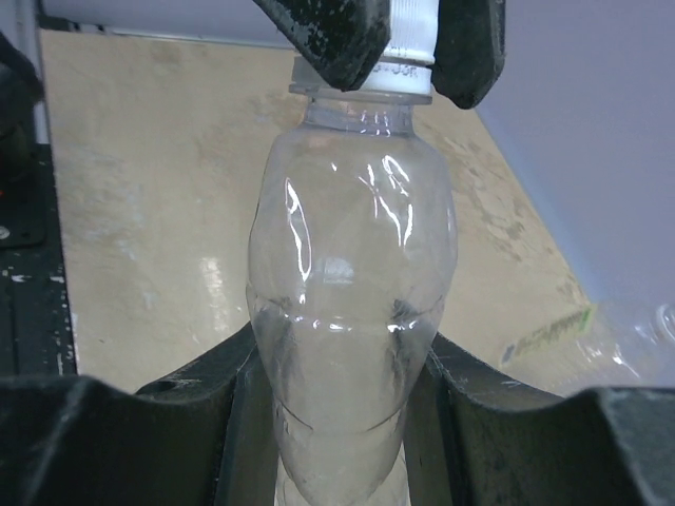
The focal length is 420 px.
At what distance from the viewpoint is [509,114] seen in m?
0.784

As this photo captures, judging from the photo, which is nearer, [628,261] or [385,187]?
[385,187]

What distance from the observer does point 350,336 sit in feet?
0.272

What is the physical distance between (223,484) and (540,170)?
79.9 centimetres

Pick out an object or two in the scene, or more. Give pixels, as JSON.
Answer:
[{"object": "small clear plastic bottle", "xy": [353, 285]}]

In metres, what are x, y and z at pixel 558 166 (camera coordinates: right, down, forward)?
(0.369, -0.162, 0.715)

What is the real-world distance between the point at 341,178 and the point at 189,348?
38.1 centimetres

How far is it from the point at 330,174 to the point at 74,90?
22.59 inches

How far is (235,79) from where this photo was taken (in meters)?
0.617

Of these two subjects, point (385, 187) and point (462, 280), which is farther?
point (462, 280)

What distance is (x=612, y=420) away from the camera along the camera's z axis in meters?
0.032

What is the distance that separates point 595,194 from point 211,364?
0.736 metres

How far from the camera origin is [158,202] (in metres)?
0.477

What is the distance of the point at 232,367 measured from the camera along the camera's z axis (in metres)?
0.086

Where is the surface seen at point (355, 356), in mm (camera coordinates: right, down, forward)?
(2, 20, 85)

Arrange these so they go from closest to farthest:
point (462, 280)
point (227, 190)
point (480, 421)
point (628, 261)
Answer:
point (480, 421) → point (227, 190) → point (462, 280) → point (628, 261)

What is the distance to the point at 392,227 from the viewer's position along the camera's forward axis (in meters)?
0.081

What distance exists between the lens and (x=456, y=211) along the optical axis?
0.654 m
